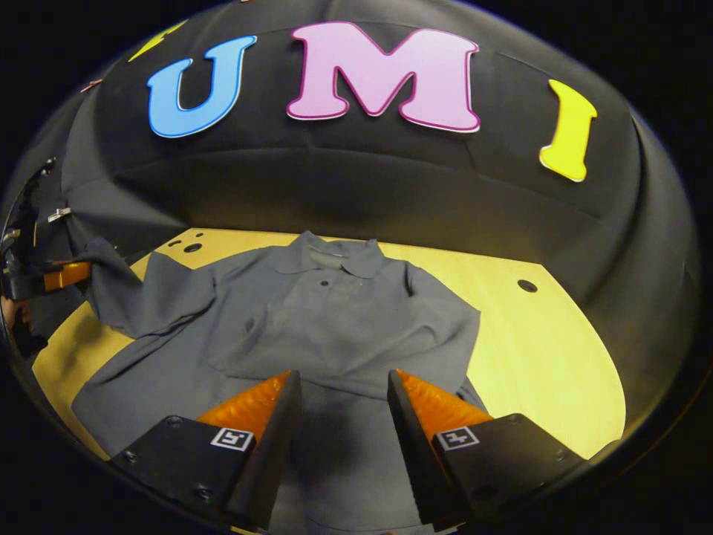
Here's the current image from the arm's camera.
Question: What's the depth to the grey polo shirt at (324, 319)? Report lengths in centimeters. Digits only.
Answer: 32.7

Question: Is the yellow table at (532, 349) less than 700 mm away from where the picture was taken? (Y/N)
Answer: Y

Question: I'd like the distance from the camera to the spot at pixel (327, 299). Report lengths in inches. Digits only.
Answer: 15.1

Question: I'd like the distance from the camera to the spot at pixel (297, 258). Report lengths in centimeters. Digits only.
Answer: 48.9

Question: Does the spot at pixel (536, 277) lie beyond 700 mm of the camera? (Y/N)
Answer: N

